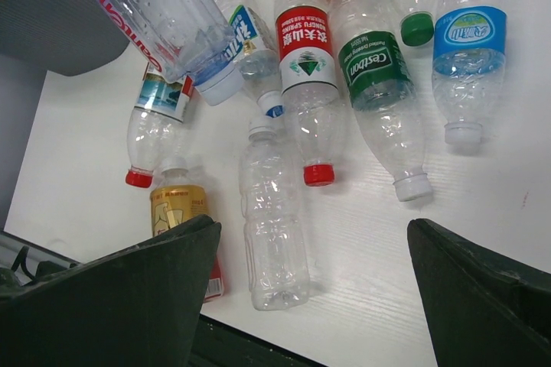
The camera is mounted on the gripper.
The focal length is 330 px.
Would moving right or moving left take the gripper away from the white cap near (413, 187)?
left
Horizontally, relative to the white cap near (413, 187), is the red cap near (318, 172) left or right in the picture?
left
